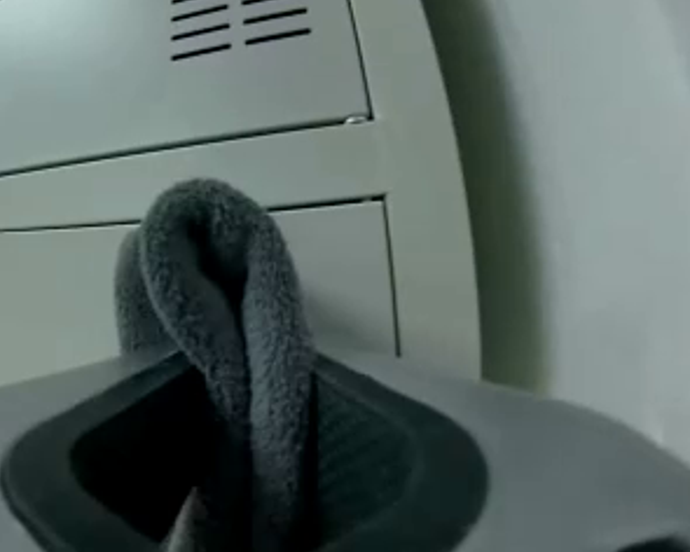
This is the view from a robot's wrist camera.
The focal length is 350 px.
(1) Which object, the locker doors near (150, 24) or the grey cloth near (211, 260), has more distance to the camera? Tell me briefly.
Solution: The locker doors, by depth.
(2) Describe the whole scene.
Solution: A folded, fuzzy grey towel-like item sticks up from a dark-rimmed opening in a grey part at the bottom of the view. Behind it are pale metal panels that look like locker or cabinet doors, the upper one with rows of vent slots. A plain, light-coloured wall is on the right.
(3) Which sits further from the lens, the point at (380, 73) or the point at (494, 302)? Answer in a sentence.
Solution: That's the point at (494, 302).
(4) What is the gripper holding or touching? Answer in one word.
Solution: Cloth
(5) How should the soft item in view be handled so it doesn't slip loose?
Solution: Keep a steady grip on its folded part and move it slowly so it doesn't snag or slide out.
(6) how far is it the grey cloth near (211, 260) to the locker doors near (150, 24)
(in mm) Answer in a sentence.
Solution: I'd say 129 mm.
